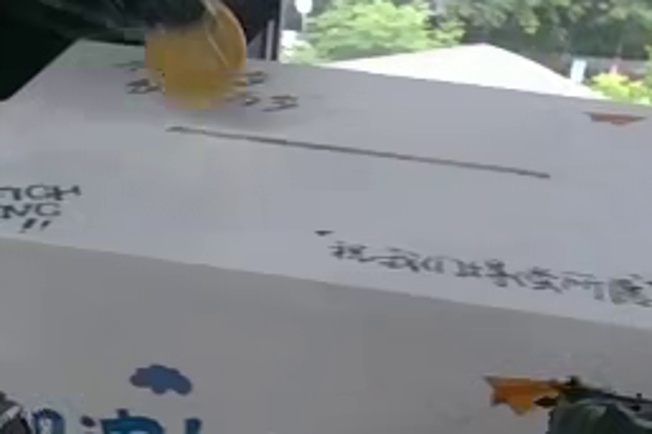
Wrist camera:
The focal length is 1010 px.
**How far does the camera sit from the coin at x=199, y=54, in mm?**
Looking through the camera, the coin at x=199, y=54 is about 236 millimeters away.

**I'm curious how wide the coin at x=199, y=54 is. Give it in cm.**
The span of the coin at x=199, y=54 from edge to edge is 2.4 centimeters.

